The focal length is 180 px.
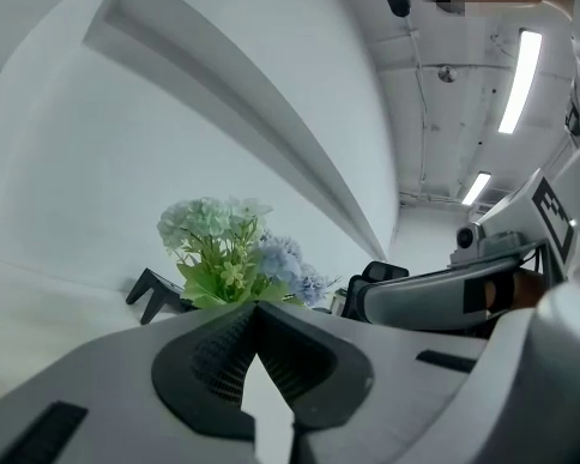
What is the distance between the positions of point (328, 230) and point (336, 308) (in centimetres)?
95.6

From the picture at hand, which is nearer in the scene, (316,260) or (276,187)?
(276,187)

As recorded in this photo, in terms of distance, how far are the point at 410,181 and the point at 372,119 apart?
3.01 meters

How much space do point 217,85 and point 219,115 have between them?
10.3 centimetres

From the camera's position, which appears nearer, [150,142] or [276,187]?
[150,142]

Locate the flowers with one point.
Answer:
(225, 247)

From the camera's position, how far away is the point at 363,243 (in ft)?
7.74

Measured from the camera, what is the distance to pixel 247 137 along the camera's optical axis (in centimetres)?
59.0

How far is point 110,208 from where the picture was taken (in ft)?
1.00

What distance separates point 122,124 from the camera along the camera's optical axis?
272mm

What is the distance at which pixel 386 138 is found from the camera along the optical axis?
1958 mm

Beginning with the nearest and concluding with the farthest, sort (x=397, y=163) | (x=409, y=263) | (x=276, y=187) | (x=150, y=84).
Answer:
(x=150, y=84)
(x=276, y=187)
(x=397, y=163)
(x=409, y=263)

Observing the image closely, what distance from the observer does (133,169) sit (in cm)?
32.7

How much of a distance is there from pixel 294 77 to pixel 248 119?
0.22 m

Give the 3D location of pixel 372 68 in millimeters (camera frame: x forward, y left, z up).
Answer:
(1324, -872, 1529)

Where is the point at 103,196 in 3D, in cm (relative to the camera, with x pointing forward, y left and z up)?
(28.3, 43.3, 7.7)

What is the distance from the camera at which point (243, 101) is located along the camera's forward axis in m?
0.53

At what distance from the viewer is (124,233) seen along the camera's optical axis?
1.126ft
